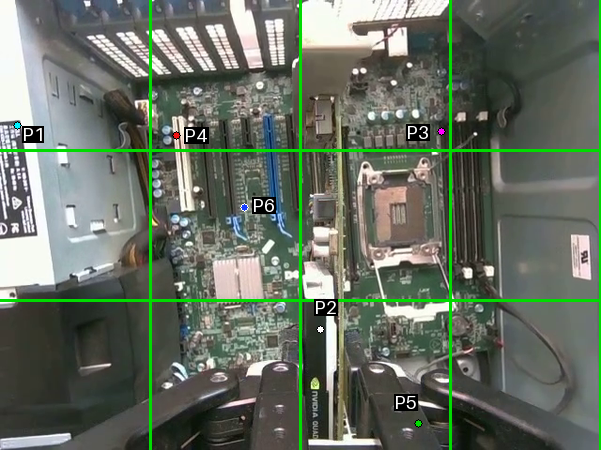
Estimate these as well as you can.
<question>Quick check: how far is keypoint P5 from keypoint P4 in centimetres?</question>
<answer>31.7</answer>
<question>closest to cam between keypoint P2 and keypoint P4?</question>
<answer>keypoint P2</answer>
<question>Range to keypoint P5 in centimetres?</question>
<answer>7.7</answer>
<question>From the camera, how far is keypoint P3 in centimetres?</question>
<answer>34.8</answer>
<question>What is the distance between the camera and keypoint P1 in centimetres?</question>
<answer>20.3</answer>
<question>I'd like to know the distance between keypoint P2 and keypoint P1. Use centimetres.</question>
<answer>20.3</answer>
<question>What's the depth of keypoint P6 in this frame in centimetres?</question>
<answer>35.3</answer>
